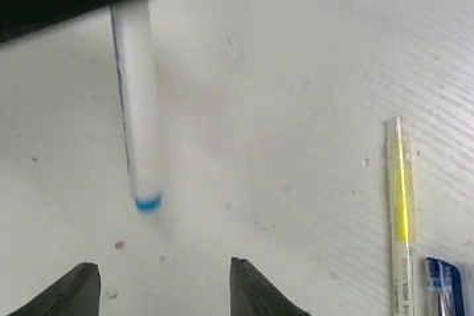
How far must you still advance to be level with the pen near 401,204?
Answer:
59 millimetres
How far left/right must the TCP travel to sit in line with the pen near 401,204?
Answer:
97 millimetres to the right
